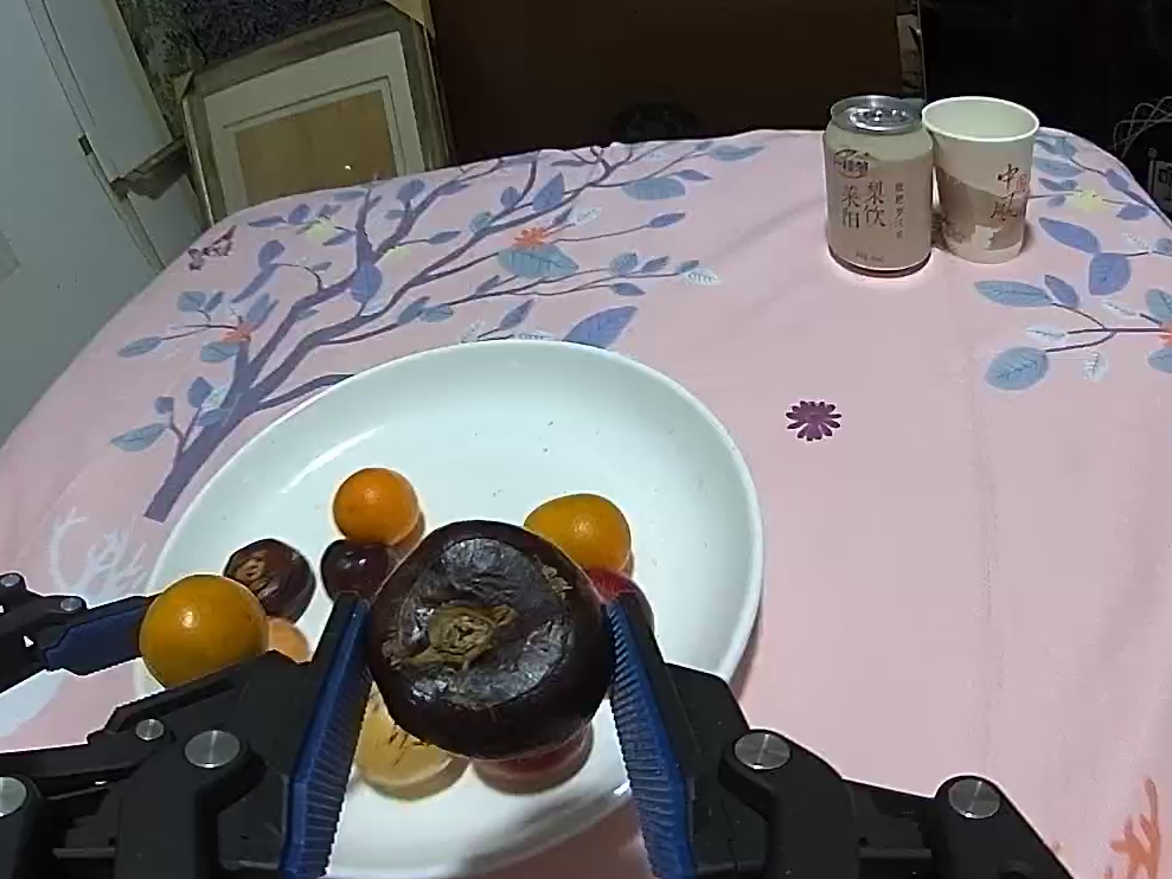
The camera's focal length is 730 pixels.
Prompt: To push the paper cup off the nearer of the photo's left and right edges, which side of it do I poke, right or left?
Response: Left.

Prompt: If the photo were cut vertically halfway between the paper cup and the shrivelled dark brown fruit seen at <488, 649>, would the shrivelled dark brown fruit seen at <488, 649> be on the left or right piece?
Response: Left.

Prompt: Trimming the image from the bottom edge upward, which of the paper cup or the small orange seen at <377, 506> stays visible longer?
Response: The paper cup.

